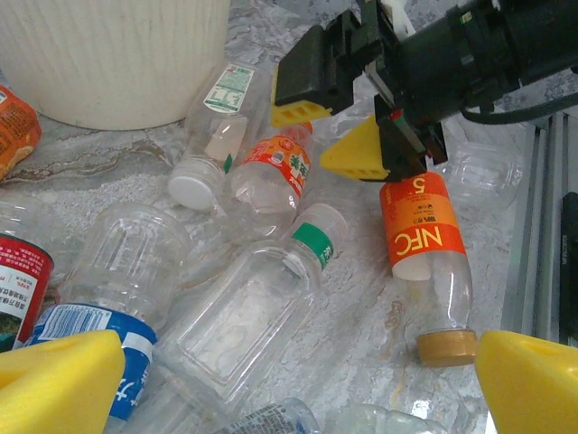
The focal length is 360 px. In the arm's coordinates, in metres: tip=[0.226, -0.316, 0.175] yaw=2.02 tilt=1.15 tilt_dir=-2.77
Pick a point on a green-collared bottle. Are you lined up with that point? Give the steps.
Green-collared bottle: pixel (256, 307)
Going straight down, the gripper lands at: (257, 427)
Error right in the picture ≈ -0.005 m
Error up in the picture ≈ 0.059 m
Picture right, in the arm's axes = (cos(yaw), sin(yaw)) = (cos(2.02), sin(2.02)) = (-0.434, 0.901)
Picture up, in the arm's axes = (-sin(yaw), cos(yaw)) = (-0.901, -0.434)
Move = error right · picture right + error up · picture up = -0.005 · (-0.434, 0.901) + 0.059 · (-0.901, -0.434) = (-0.051, -0.030) m
Target = tip + move = (0.226, -0.316) + (-0.051, -0.030) = (0.175, -0.346) m
Length of the move = √((-0.051)² + (-0.030)²) = 0.059 m
Lined up (within 0.02 m)? 0.059 ≥ 0.02, so no
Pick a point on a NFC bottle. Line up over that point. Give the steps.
NFC bottle: pixel (424, 231)
Going straight down, the gripper lands at: (257, 427)
Error right in the picture ≈ 0.116 m
Error up in the picture ≈ 0.133 m
Picture right, in the arm's axes = (cos(yaw), sin(yaw)) = (cos(2.02), sin(2.02)) = (-0.434, 0.901)
Picture up, in the arm's axes = (-sin(yaw), cos(yaw)) = (-0.901, -0.434)
Move = error right · picture right + error up · picture up = 0.116 · (-0.434, 0.901) + 0.133 · (-0.901, -0.434) = (-0.170, 0.047) m
Target = tip + move = (0.226, -0.316) + (-0.170, 0.047) = (0.056, -0.269) m
Length of the move = √((-0.170)² + 0.047²) = 0.176 m
Already lined up (within 0.02 m)? 0.176 ≥ 0.02, so no
